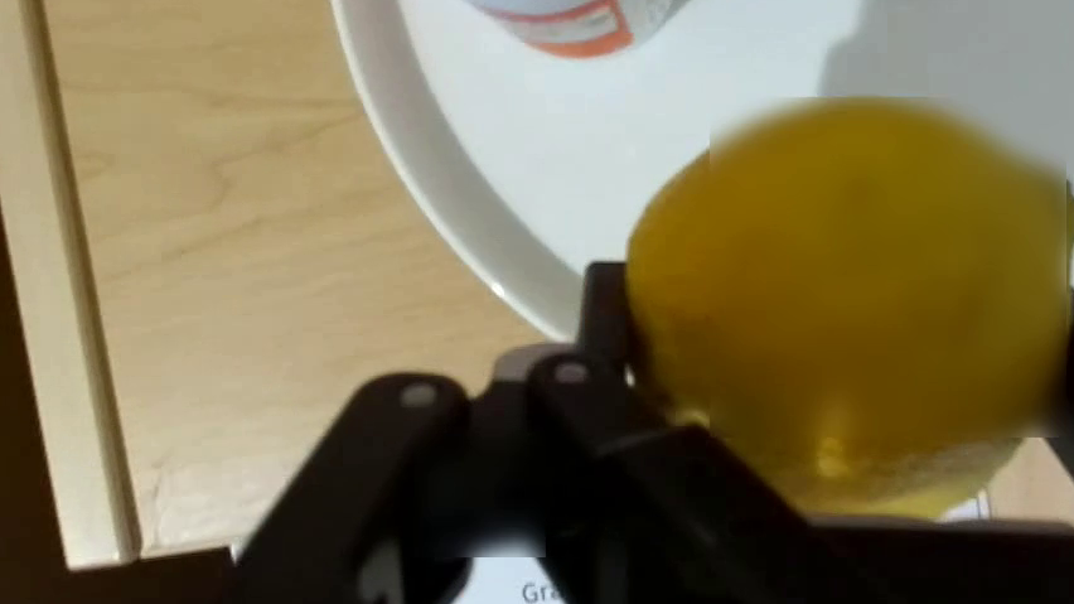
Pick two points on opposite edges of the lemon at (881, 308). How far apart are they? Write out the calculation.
Real span ≈ 6.8 cm
Edges: (627, 295), (1071, 318)
Apparent span = √((1071 − 627)² + (318 − 295)²) = 445 px
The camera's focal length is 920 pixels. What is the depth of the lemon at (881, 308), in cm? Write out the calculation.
Distance = focal length × real span ÷ apparent span = 920 × 6.8 ÷ 445 = 14.1 cm
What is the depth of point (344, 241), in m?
0.245
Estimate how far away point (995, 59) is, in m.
0.238
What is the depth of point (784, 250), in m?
0.135
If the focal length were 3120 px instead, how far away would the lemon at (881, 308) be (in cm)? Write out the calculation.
Distance = focal length × real span ÷ apparent span = 3120 × 6.8 ÷ 445 = 47.7 cm
